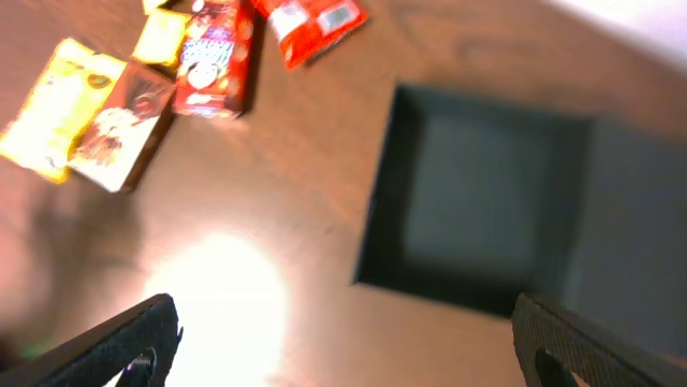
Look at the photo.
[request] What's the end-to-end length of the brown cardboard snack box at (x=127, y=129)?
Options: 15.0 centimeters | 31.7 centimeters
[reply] 15.0 centimeters
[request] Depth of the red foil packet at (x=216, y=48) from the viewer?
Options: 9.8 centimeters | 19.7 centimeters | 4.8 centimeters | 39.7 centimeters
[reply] 39.7 centimeters
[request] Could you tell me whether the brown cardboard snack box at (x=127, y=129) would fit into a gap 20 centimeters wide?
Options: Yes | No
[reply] Yes
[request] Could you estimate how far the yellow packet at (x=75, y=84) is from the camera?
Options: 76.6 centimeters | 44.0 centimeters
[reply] 44.0 centimeters
